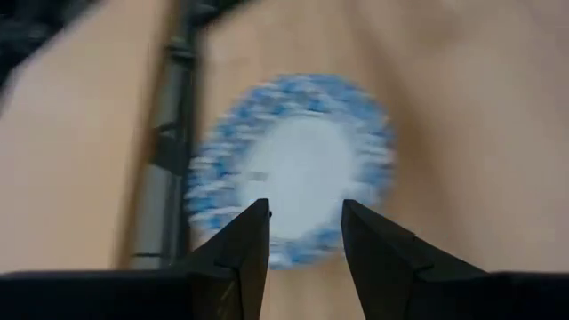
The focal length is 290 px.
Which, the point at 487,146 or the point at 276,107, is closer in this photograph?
the point at 487,146

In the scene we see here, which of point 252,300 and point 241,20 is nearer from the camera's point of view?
point 252,300

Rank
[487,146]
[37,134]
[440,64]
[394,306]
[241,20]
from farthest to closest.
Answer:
[37,134]
[241,20]
[440,64]
[487,146]
[394,306]

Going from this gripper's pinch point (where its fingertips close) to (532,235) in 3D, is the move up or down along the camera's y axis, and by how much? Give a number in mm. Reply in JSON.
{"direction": "down", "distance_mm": 30}

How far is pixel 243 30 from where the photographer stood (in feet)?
1.45

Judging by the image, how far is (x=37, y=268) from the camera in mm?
402

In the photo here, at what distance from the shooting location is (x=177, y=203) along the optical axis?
1.157 feet

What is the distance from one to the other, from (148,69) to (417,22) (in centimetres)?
40.6

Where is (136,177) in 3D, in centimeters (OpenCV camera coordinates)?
(-20.6, 2.1, 39.2)

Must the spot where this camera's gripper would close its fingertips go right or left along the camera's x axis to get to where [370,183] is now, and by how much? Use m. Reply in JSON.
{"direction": "right", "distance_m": 0.058}

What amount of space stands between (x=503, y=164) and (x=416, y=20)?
0.574 ft

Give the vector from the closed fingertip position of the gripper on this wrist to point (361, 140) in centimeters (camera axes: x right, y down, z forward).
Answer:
(5.5, -3.8, 14.3)

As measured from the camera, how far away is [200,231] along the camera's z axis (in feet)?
1.09

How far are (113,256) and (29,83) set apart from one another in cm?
72.9

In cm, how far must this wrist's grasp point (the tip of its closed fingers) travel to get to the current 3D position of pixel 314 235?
14.1

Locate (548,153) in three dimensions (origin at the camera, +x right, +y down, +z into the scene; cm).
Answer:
(18.6, -0.6, 20.2)

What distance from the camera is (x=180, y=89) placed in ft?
1.45

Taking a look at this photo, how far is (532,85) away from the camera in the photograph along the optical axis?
224 mm

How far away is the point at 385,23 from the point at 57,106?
66.8 centimetres

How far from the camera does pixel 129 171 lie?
391mm

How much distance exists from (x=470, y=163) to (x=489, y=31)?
0.422 feet

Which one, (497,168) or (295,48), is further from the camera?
(295,48)

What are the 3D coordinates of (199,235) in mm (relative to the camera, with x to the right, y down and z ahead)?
(-100, 84, 331)

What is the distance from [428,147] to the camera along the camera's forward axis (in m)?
0.24

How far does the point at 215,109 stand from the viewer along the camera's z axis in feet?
1.32

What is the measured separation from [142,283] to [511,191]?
0.25m

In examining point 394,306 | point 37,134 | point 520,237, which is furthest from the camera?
point 37,134
